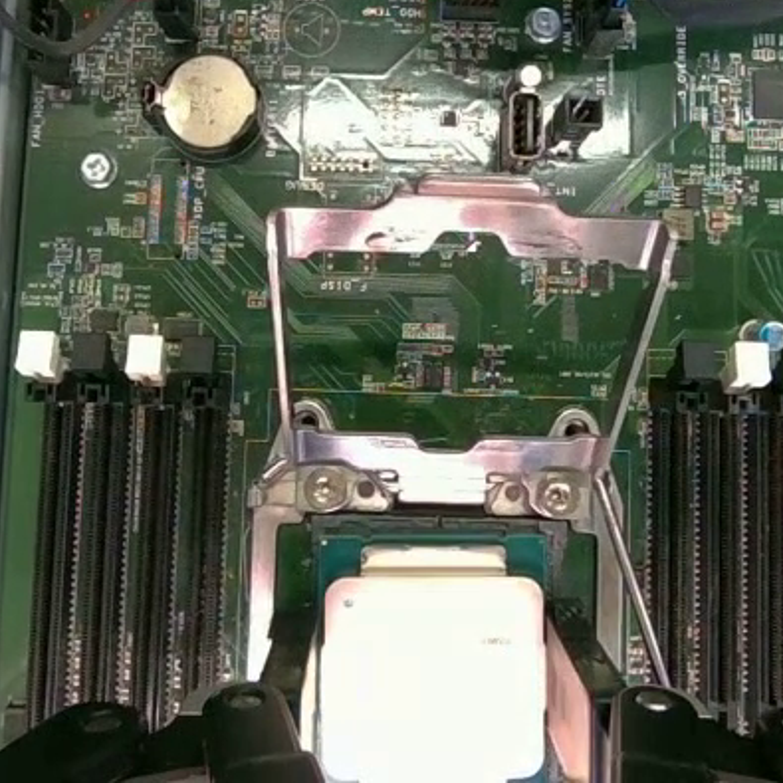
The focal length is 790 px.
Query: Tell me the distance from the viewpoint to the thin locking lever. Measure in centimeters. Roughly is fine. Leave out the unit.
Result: 16
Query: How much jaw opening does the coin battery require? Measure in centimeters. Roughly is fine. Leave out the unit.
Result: 2
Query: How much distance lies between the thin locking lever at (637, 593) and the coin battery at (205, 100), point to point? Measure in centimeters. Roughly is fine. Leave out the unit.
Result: 13
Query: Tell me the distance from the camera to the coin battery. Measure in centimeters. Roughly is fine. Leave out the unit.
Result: 16
